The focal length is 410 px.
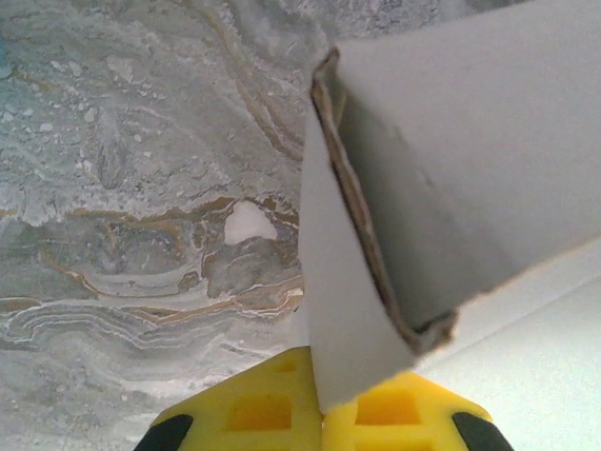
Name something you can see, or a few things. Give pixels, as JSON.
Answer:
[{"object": "folded wall", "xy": [487, 131]}]

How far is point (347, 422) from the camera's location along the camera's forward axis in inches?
2.43

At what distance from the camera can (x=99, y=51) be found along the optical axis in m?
0.151

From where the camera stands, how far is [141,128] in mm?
158

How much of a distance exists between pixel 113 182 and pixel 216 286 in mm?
58

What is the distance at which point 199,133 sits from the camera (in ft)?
0.534

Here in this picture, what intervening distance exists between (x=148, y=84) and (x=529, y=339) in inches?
7.47

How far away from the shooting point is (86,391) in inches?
6.80

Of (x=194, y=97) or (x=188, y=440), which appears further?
(x=194, y=97)

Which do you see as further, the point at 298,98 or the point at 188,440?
the point at 298,98

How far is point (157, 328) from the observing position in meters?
0.174

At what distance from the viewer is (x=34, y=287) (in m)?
0.162

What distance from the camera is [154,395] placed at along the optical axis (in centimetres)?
17.8

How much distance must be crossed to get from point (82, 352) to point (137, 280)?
37 mm

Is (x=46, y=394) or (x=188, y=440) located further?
(x=46, y=394)

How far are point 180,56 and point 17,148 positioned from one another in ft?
0.224

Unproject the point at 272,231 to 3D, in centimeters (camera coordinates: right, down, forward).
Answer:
(-1.2, 0.2, 17.5)

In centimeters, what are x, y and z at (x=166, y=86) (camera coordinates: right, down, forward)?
(-5.1, -5.3, 15.7)
